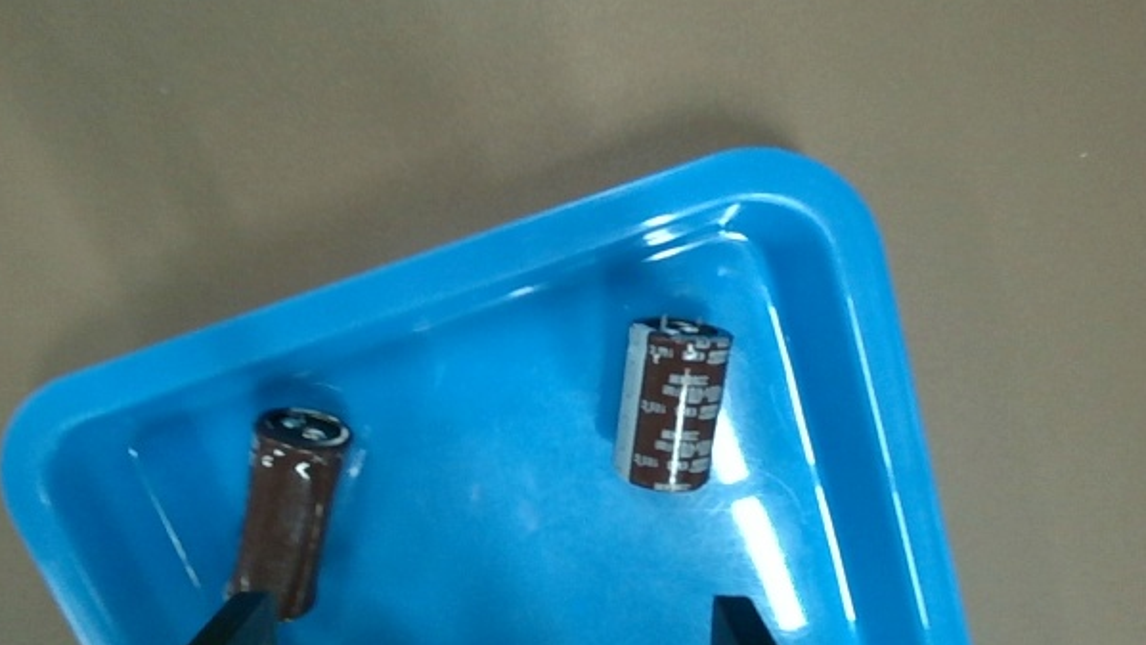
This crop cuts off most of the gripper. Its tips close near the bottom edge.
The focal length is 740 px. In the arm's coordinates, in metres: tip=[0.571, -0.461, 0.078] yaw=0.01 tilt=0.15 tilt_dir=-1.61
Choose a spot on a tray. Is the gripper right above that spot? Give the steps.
Tray: at (506, 624)
Spot straight below the gripper: (509, 484)
Gap right in the picture ≈ -0.003 m
Gap up in the picture ≈ -0.053 m
Picture right, in the arm's axes = (cos(yaw), sin(yaw)) = (cos(0.01), sin(0.01)) = (1.000, 0.010)
Picture up, in the arm's axes = (-sin(yaw), cos(yaw)) = (-0.010, 1.000)
Move = gap right × picture right + gap up × picture up = -0.003 × (1.000, 0.010) + (-0.053) × (-0.010, 1.000) = (-0.002, -0.053) m
New position = tip + move = (0.571, -0.461) + (-0.002, -0.053) = (0.569, -0.514) m
Length of the move = √((-0.002)² + (-0.053)²) = 0.053 m
Lined up (within 0.02 m)? 0.053 ≥ 0.02, so no
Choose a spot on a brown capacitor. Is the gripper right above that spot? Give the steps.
Brown capacitor: at (297, 443)
Spot straight below the gripper: (509, 484)
Gap right in the picture ≈ -0.061 m
Gap up in the picture ≈ 0.024 m
Picture right, in the arm's axes = (cos(yaw), sin(yaw)) = (cos(0.01), sin(0.01)) = (1.000, 0.010)
Picture up, in the arm's axes = (-sin(yaw), cos(yaw)) = (-0.010, 1.000)
Move = gap right × picture right + gap up × picture up = -0.061 × (1.000, 0.010) + 0.024 × (-0.010, 1.000) = (-0.061, 0.023) m
New position = tip + move = (0.571, -0.461) + (-0.061, 0.023) = (0.510, -0.438) m
Length of the move = √((-0.061)² + 0.023²) = 0.065 m
Lined up (within 0.02 m)? 0.065 ≥ 0.02, so no
